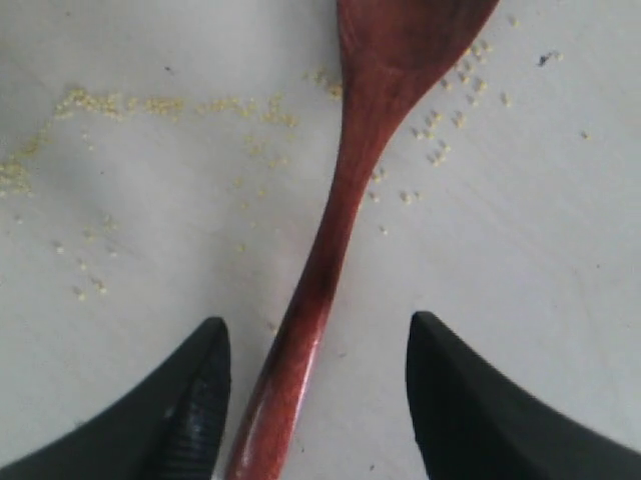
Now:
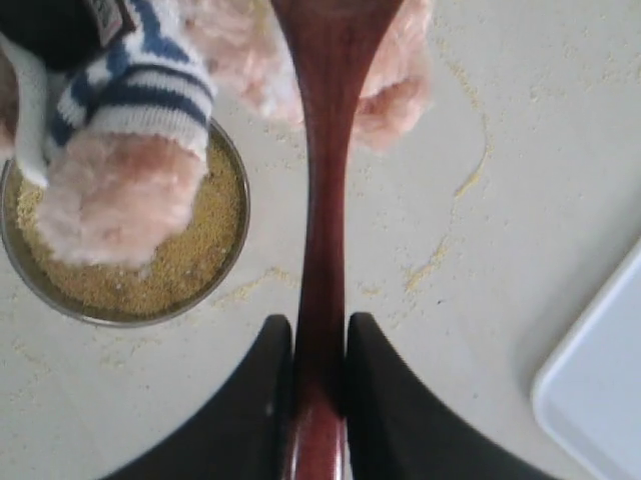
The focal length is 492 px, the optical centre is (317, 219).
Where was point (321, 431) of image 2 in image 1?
moved
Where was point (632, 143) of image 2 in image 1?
out of view
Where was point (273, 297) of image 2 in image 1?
[99, 157]
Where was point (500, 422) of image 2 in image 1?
out of view
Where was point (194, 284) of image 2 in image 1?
out of view
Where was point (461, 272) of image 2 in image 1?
out of view
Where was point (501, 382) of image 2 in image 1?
out of view
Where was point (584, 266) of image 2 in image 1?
out of view
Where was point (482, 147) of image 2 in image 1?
out of view
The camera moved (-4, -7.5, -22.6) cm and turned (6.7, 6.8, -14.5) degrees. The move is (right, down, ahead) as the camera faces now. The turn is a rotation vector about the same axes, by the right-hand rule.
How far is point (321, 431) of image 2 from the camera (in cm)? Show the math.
In image 1: it moved, so can't triangulate
Depth ≈ 10.3 cm
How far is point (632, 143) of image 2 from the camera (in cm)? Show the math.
In image 1: out of view, so can't triangulate
Depth ≈ 39.5 cm
